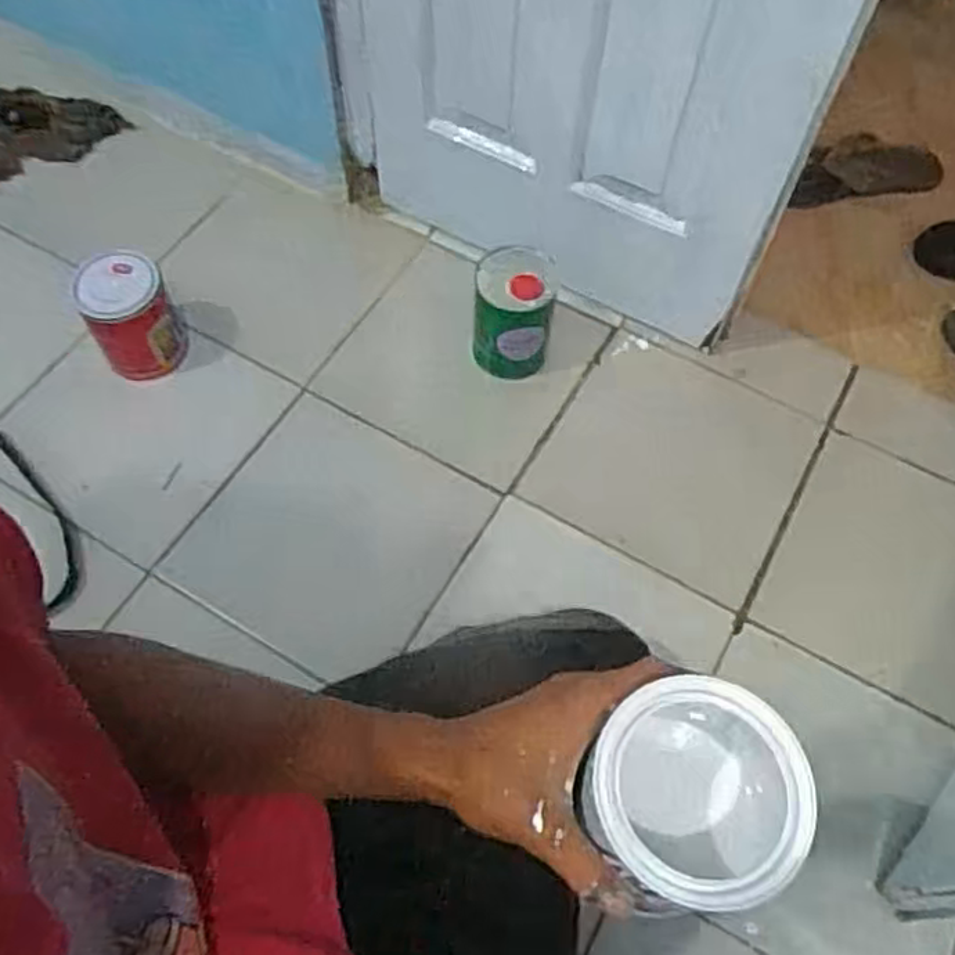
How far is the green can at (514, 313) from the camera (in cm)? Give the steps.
Edge pixels: (516, 246), (510, 380)
Physical span ≈ 16.8 cm
Span in pixels = √((516 − 510)² + (380 − 246)²) = 134 px
Focal length ≈ 860 px
Depth = focal length × physical span ÷ span in pixels = 860 × 16.8 ÷ 134 = 107.8 cm
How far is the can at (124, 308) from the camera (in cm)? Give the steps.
Edge pixels: (102, 254), (159, 378)
Physical span ≈ 17.0 cm
Span in pixels = √((159 − 102)² + (378 − 254)²) = 136 px
Depth = focal length × physical span ÷ span in pixels = 860 × 17.0 ÷ 136 = 107.5 cm
